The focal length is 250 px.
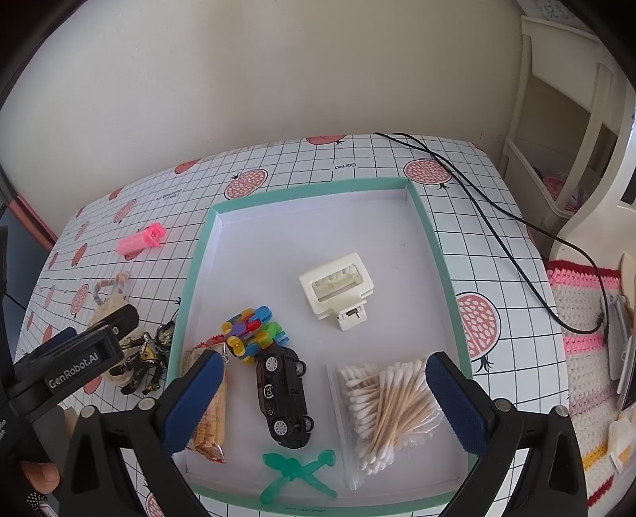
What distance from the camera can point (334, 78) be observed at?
30.9 cm

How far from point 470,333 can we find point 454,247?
0.295ft

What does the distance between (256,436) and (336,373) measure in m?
0.08

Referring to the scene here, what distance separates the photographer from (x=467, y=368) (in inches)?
5.38

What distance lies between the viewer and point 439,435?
137 millimetres

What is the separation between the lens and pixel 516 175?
311mm

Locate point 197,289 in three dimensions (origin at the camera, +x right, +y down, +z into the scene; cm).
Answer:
(-12.5, 0.9, 22.1)

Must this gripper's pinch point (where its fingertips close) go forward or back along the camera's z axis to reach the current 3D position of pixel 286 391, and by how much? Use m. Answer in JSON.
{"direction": "forward", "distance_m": 0.019}

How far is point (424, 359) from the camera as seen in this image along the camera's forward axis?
0.500 feet

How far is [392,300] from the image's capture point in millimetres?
198

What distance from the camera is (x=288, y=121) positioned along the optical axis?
0.39m

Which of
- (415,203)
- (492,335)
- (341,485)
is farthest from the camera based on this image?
(415,203)

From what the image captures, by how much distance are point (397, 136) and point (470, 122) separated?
6.53 inches

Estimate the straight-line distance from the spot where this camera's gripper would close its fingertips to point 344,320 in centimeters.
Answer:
5.8

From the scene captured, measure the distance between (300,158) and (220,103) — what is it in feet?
0.76

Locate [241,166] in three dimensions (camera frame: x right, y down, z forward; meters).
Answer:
(-0.135, -0.189, 0.357)

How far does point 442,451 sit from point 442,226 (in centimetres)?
21.5

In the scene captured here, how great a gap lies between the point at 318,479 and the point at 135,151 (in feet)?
2.44

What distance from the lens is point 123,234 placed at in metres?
0.34

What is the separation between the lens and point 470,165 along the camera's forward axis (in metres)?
0.28

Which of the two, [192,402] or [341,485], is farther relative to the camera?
[341,485]

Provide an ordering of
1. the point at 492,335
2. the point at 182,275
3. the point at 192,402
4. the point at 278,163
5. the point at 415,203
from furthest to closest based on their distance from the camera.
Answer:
1. the point at 278,163
2. the point at 182,275
3. the point at 415,203
4. the point at 492,335
5. the point at 192,402

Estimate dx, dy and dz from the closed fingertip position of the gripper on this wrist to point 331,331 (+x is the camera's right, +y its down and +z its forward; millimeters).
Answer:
(6, 4, 63)

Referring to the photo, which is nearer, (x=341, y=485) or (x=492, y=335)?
(x=341, y=485)

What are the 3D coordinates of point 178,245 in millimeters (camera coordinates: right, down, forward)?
(-192, -47, 283)

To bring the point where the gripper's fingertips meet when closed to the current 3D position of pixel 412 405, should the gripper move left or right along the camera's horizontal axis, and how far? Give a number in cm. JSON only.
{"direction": "right", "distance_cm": 5.5}

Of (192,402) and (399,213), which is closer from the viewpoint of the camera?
(192,402)
